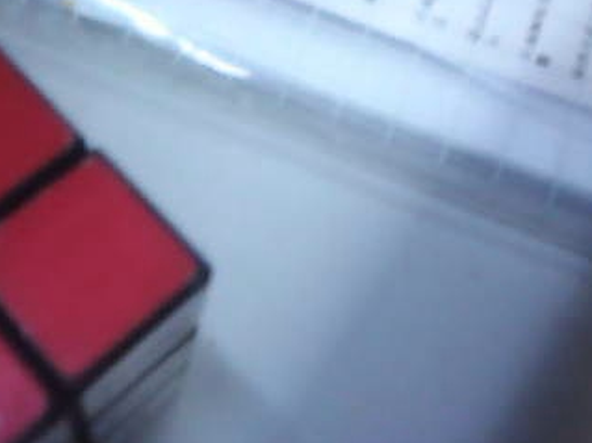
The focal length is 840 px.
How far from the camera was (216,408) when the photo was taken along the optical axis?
0.136 m

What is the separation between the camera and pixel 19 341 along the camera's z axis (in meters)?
0.079

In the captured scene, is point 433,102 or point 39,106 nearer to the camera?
point 39,106

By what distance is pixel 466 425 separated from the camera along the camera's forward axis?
142 mm

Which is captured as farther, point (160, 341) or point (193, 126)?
point (193, 126)

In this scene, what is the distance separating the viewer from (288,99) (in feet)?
0.505

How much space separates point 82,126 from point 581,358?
95 mm

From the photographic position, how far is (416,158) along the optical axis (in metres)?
0.154

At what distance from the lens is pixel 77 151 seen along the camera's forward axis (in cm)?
8.7

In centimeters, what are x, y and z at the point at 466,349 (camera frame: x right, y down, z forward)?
(2.8, 2.1, 14.6)

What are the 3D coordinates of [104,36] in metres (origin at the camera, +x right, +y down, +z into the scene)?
(-0.035, -0.034, 0.152)

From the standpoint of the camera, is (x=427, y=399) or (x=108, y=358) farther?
(x=427, y=399)

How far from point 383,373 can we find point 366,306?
11 mm

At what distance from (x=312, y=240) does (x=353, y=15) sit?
0.043 m

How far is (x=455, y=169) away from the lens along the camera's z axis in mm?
155

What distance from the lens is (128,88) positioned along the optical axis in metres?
0.151

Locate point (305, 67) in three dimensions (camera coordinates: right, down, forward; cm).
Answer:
(0.2, -2.8, 15.5)

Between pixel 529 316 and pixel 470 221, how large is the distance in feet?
0.062

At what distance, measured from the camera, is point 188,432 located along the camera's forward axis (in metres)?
0.134

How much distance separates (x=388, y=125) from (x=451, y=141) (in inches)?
0.46
